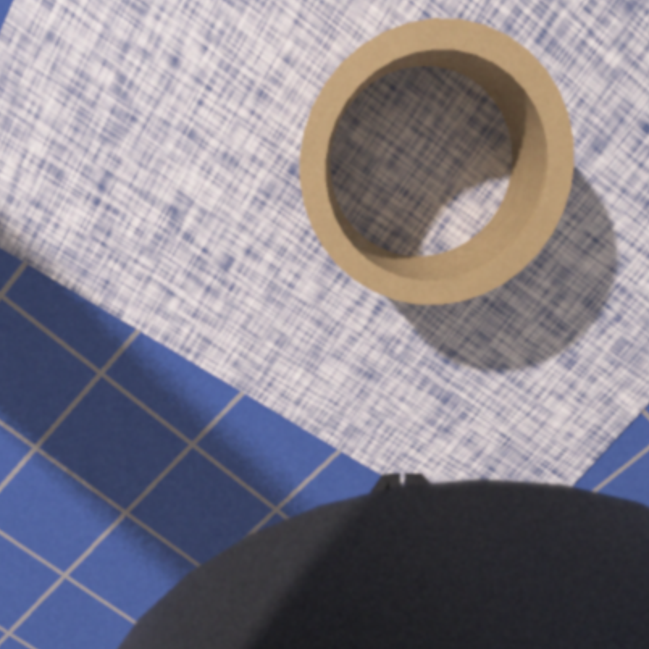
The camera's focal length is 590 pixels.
depth of the roll of tape at [527, 186] (cm): 22.4
depth of the surface at [346, 213] (cm): 25.4
depth of the surface at [23, 376] (cm): 28.1
depth of the surface at [31, 619] (cm): 32.9
left/right shift for the roll of tape at [527, 186] (cm): right 5.9
side offset from the jaws to the surface at [346, 213] (cm): left 1.0
